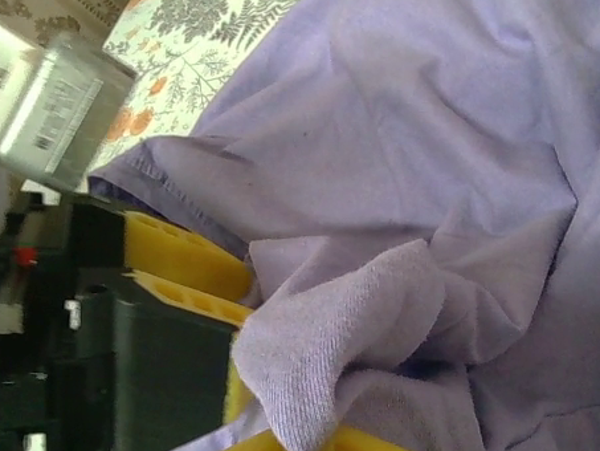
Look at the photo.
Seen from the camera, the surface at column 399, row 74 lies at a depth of 23.2 centimetres.
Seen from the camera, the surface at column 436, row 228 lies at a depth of 22.0 centimetres.
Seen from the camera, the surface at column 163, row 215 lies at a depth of 32.6 centimetres.
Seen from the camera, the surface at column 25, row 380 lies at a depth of 14.1 centimetres.
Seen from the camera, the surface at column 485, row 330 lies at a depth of 15.7 centimetres.
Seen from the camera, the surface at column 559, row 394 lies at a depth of 16.2 centimetres.
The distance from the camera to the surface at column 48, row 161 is 14.8 centimetres.
